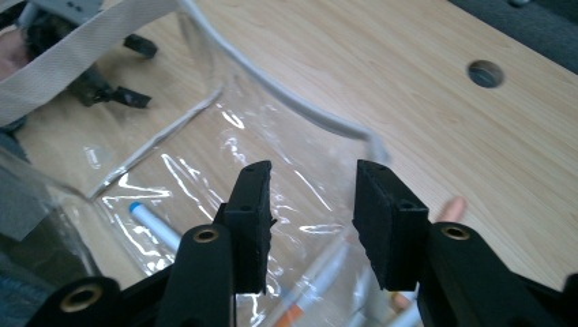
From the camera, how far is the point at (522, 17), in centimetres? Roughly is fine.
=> 133 centimetres
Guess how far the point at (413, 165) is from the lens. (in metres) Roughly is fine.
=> 0.35 metres
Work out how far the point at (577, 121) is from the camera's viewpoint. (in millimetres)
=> 372 millimetres
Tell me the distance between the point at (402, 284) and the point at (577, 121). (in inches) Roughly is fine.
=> 18 inches
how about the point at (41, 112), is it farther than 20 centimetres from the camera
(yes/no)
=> yes
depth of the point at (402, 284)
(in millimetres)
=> 78 millimetres
